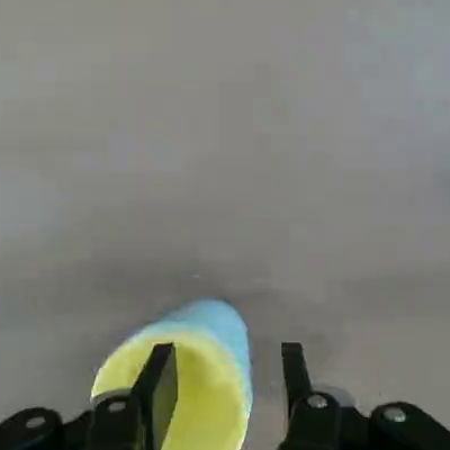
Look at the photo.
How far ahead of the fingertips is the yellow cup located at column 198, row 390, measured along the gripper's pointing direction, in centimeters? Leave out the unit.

3.5

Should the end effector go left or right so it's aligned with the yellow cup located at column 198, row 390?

left

